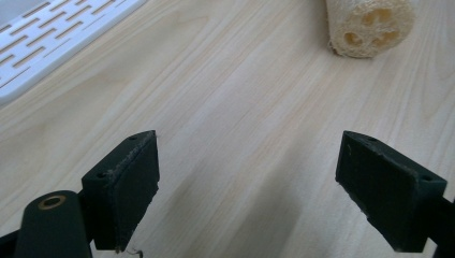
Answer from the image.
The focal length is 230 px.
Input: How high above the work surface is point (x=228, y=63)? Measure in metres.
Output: 0.000 meters
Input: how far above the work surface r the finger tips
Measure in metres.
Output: 0.020 meters
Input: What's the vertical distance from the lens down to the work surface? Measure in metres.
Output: 0.125 meters
